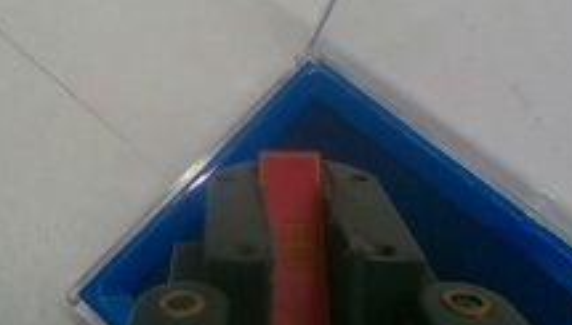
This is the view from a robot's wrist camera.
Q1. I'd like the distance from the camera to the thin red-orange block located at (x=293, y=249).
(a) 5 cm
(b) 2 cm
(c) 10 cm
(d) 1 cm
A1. (c)

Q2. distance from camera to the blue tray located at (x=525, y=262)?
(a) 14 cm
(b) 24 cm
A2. (a)

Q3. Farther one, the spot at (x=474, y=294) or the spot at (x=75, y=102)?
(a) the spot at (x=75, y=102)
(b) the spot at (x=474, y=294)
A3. (a)

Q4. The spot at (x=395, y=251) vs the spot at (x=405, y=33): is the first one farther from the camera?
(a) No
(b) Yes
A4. (a)

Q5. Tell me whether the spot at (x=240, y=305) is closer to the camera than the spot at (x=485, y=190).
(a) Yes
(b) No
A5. (a)

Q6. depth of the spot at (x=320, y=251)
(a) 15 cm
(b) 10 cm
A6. (b)

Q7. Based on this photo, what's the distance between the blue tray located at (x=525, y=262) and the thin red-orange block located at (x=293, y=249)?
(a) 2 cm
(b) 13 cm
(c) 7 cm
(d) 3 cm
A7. (c)

